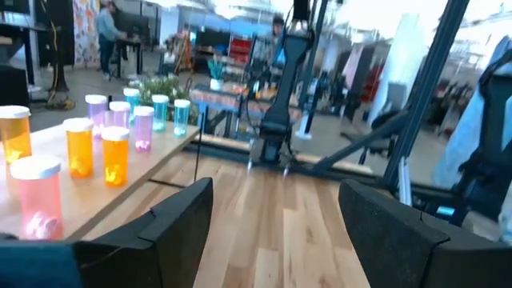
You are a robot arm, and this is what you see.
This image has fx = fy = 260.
Measure the sideways offset of the pink bottle @ column 36, row 169 from the jaws. Answer: Left: 16 cm.
how far till the fingertips are even with the pink bottle @ column 36, row 169 Answer: 6 cm.
